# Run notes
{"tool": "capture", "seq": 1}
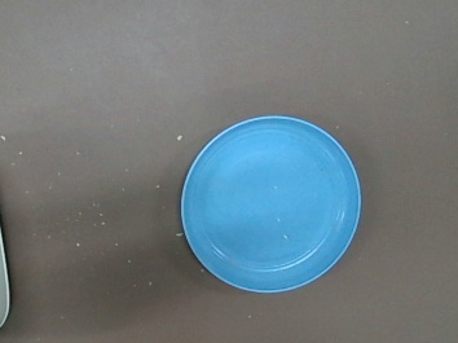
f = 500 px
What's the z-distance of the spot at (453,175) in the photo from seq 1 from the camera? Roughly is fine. Approx. 61 cm.
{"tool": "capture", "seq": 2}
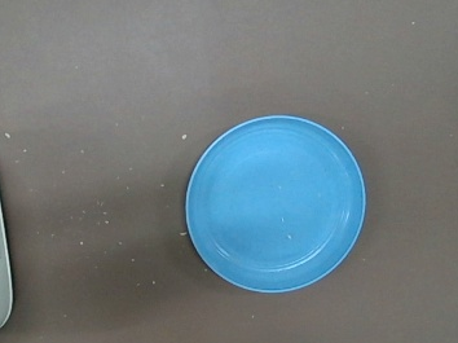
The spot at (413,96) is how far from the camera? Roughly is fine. Approx. 59 cm.
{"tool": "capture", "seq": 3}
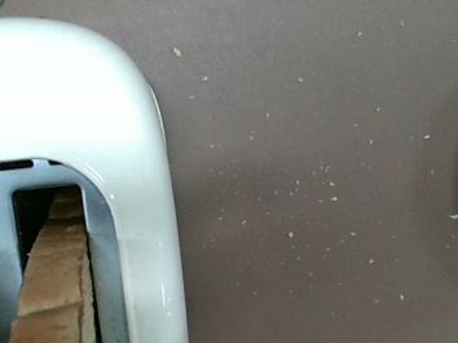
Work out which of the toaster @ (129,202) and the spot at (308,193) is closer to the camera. The toaster @ (129,202).
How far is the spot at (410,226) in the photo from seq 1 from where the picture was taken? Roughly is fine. Approx. 62 cm.
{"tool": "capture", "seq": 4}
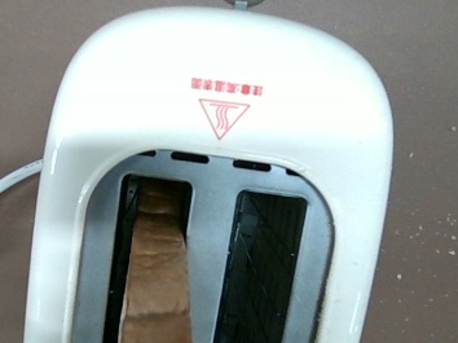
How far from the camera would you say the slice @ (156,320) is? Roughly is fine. Approx. 13 cm.
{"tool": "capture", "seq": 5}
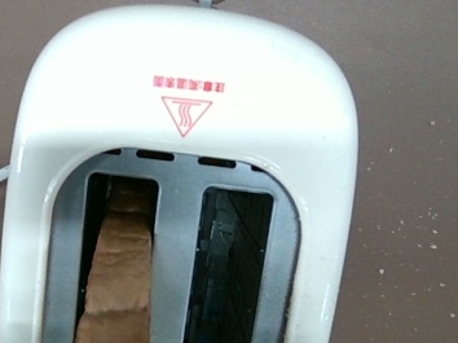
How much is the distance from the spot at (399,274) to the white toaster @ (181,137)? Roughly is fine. Approx. 25 cm.
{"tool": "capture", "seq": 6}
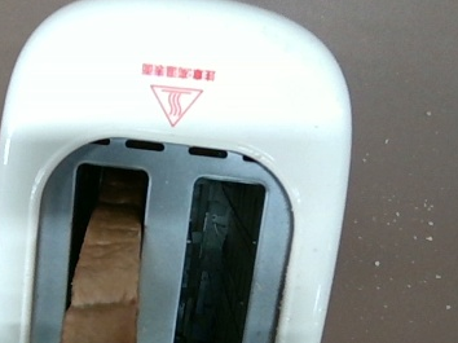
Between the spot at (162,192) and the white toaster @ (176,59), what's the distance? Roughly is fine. Approx. 5 cm.
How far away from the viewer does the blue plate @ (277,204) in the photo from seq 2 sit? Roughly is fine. Approx. 58 cm.
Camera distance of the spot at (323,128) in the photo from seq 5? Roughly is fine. Approx. 18 cm.
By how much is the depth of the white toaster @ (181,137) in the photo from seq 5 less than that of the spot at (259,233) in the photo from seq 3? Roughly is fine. 18 cm.
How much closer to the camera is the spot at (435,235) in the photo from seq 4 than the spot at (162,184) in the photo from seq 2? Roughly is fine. 20 cm.
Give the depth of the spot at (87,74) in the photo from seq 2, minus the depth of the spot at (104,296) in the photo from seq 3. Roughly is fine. 35 cm.
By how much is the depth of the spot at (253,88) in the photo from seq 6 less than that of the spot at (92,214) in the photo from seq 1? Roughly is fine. 39 cm.
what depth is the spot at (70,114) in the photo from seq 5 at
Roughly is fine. Approx. 17 cm.
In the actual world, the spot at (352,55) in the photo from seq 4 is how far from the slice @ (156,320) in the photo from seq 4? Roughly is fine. Approx. 11 cm.
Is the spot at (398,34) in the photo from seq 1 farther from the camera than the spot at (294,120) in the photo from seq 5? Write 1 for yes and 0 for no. 1
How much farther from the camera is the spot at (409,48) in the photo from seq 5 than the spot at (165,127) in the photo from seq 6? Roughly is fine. 17 cm.
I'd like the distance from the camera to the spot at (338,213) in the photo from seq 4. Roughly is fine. Approx. 18 cm.
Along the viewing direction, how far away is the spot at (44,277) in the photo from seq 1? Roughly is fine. Approx. 56 cm.
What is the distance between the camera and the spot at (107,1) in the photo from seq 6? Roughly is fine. Approx. 17 cm.
